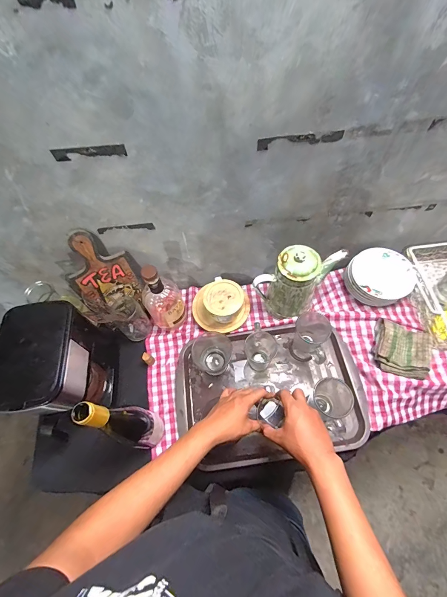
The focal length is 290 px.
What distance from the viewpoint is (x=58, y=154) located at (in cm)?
48.4

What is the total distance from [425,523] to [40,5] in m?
1.793

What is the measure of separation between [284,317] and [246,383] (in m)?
0.198

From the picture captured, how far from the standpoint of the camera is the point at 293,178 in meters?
0.564

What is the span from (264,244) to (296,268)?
0.139 metres

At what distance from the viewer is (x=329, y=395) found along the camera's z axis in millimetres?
674

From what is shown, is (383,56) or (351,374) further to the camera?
(351,374)

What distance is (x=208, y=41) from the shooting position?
37.2cm

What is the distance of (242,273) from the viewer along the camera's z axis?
84.8 centimetres

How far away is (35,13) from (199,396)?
2.320ft

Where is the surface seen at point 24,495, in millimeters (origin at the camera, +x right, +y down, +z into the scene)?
(-868, 855, 1255)

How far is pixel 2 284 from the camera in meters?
0.778

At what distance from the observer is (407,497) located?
1.181m

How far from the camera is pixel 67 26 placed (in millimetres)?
350

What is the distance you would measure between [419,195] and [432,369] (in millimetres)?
394

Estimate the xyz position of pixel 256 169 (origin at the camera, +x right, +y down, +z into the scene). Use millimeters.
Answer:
(62, -242, 541)

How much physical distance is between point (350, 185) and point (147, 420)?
2.099 feet

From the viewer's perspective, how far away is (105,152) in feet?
1.596

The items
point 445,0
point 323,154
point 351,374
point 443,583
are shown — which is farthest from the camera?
point 443,583

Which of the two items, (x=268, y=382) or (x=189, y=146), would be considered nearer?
(x=189, y=146)

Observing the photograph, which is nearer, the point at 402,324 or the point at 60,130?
the point at 60,130

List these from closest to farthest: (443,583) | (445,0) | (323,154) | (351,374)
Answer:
(445,0), (323,154), (351,374), (443,583)

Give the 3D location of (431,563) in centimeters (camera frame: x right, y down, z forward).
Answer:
(79.0, 100.6, 109.5)
